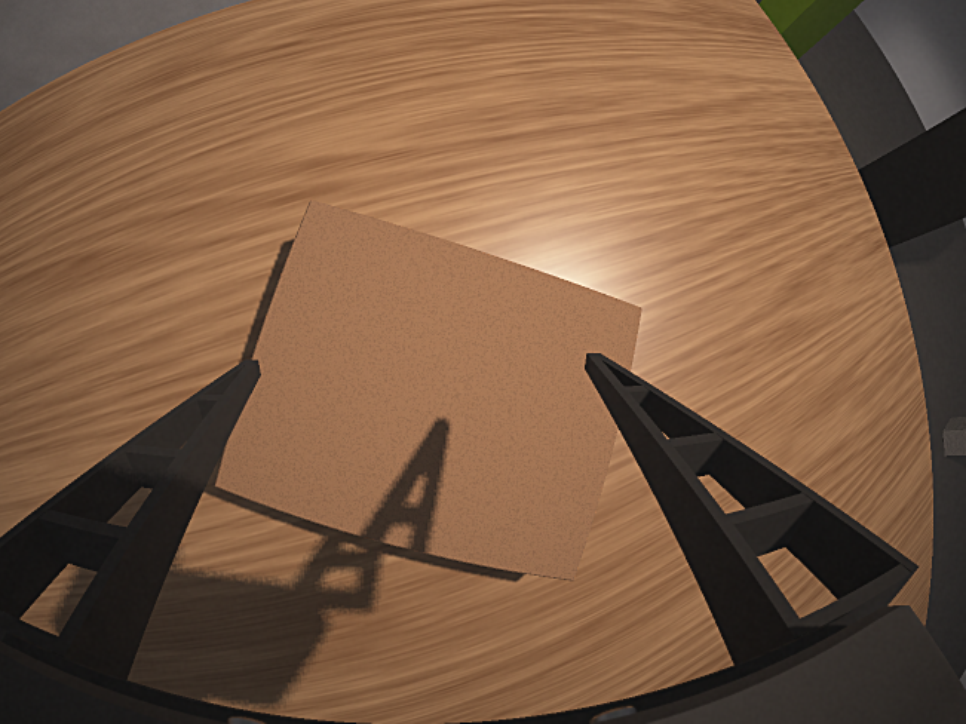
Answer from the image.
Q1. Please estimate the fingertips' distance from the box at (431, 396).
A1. 0.074 m

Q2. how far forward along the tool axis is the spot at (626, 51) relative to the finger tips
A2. 0.253 m

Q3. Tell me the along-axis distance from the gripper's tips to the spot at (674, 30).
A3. 0.284 m

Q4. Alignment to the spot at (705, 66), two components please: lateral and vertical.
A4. right: 0.261 m and up: 0.156 m

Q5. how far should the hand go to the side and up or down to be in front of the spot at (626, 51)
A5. right: 0.172 m and up: 0.151 m

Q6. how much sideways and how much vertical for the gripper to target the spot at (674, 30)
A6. right: 0.238 m and up: 0.189 m

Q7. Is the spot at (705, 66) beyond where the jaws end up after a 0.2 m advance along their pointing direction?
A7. yes

